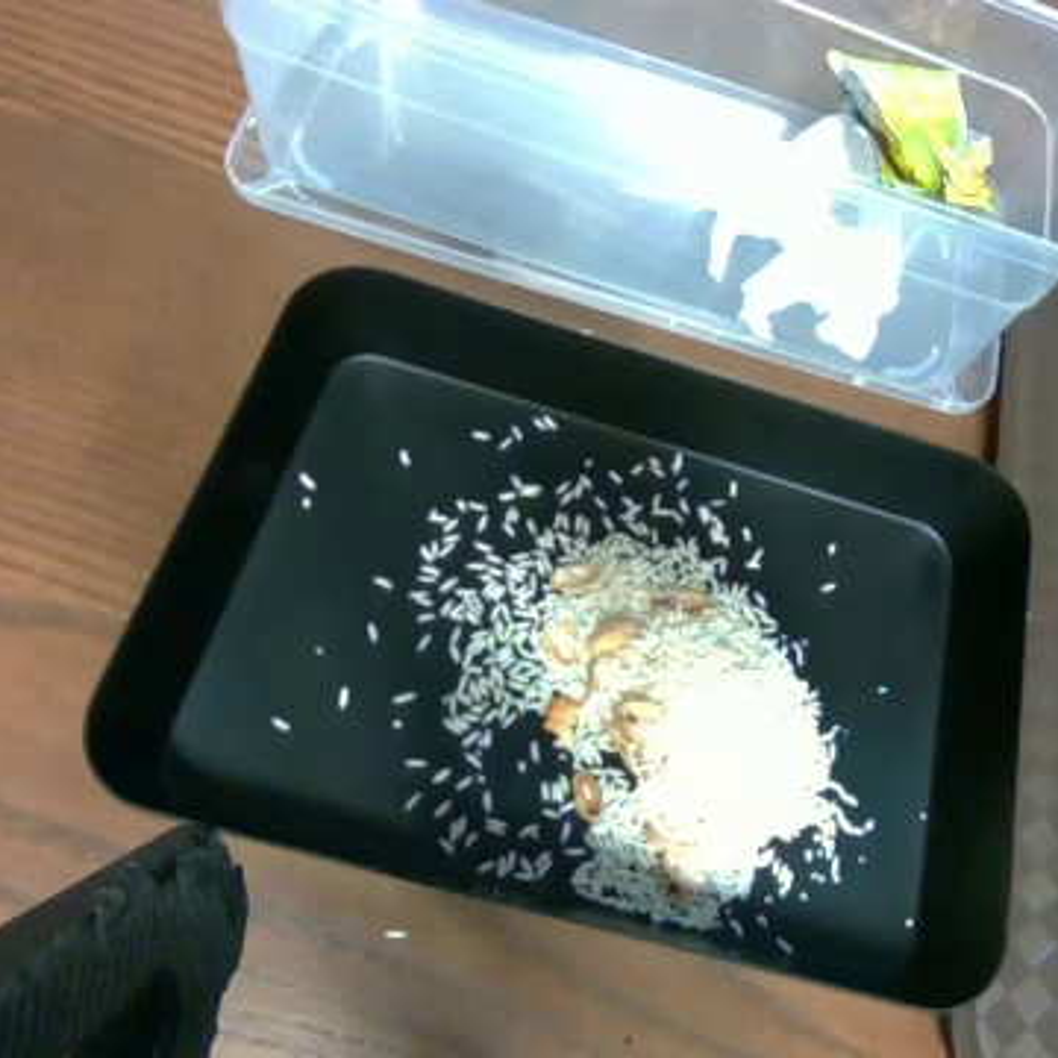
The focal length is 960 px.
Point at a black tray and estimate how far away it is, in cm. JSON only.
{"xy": [401, 365], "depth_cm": 35.7}
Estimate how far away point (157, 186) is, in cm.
37.1
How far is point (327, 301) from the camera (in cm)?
32.8
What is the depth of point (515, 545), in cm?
33.9
